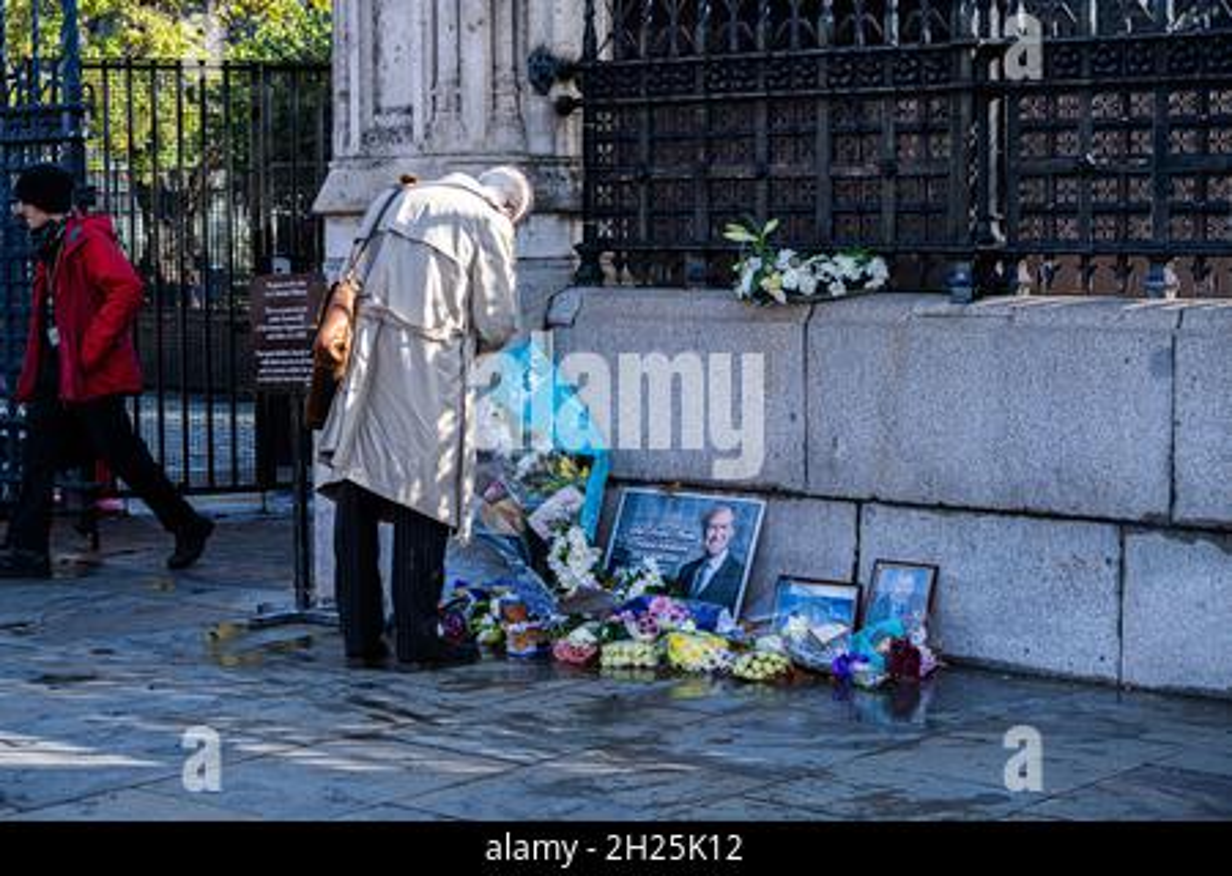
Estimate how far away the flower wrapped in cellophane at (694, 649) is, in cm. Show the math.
Endpoints: (665, 651), (732, 653)
True span ≈ 23.8 cm
Span in the image = √((732 − 665)² + (653 − 651)²) = 67 px
Focal length ≈ 2460 px
Distance = focal length × true span / span in the image = 2460 × 23.8 / 67 = 873.9 cm
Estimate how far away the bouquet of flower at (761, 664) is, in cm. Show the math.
Endpoints: (729, 666), (792, 666)
True span ≈ 21.9 cm
Span in the image = 792 − 729 = 63 px
Distance = focal length × true span / span in the image = 2460 × 21.9 / 63 = 855.1 cm
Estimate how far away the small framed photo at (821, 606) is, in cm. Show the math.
Endpoints: (773, 599), (859, 609)
True span ≈ 31.6 cm
Span in the image = √((859 − 773)² + (609 − 599)²) = 87 px
Distance = focal length × true span / span in the image = 2460 × 31.6 / 87 = 893.5 cm
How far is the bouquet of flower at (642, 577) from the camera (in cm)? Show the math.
Endpoints: (613, 587), (661, 571)
True span ≈ 19.1 cm
Span in the image = √((661 − 613)² + (587 − 571)²) = 51 px
Distance = focal length × true span / span in the image = 2460 × 19.1 / 51 = 921.3 cm
